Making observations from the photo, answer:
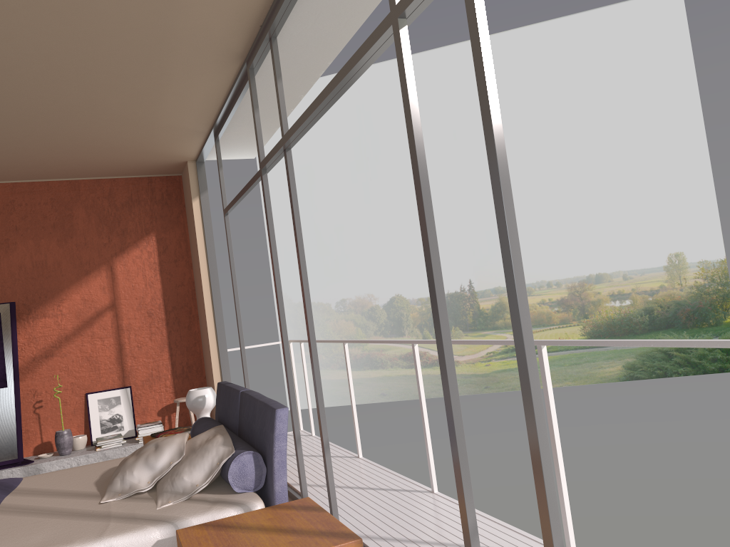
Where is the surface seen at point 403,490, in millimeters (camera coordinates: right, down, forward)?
(259, 1477, 4301)

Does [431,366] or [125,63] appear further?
[431,366]

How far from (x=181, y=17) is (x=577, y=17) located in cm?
2125

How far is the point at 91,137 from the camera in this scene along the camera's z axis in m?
5.63

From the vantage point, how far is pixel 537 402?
1860 mm

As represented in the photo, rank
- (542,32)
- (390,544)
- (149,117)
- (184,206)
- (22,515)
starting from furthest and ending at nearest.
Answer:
(542,32)
(184,206)
(149,117)
(390,544)
(22,515)

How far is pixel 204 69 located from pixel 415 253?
1917cm

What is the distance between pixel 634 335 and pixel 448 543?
19852 millimetres

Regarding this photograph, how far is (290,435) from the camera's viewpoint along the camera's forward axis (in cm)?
682

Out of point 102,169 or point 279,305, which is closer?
point 279,305

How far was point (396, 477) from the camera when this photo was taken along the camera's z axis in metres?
4.63

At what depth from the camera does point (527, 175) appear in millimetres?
22226

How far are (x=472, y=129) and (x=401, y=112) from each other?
275 centimetres

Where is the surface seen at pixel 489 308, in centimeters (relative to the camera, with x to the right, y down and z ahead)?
(444, 123, 2257)

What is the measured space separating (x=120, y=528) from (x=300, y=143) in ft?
75.6

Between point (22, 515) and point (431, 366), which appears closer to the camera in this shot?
point (22, 515)

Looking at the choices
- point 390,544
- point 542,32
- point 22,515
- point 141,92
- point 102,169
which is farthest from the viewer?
point 542,32

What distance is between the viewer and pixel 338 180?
79.8 feet

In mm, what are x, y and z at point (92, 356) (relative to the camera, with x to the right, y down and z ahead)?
(-2944, 897, 6826)

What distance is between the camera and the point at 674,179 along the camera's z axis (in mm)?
20835

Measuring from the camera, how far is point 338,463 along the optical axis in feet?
17.4

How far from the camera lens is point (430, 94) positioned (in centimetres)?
2328

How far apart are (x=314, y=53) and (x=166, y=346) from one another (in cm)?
403
